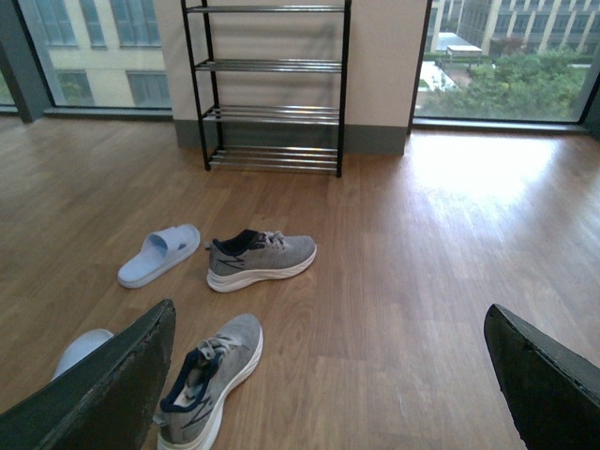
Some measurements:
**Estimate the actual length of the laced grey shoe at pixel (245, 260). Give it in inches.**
I make the laced grey shoe at pixel (245, 260) about 10.3 inches.

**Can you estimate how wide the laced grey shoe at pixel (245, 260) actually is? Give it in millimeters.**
The laced grey shoe at pixel (245, 260): about 114 millimeters.

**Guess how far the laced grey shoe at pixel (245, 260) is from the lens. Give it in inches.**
32.8 inches, roughly.

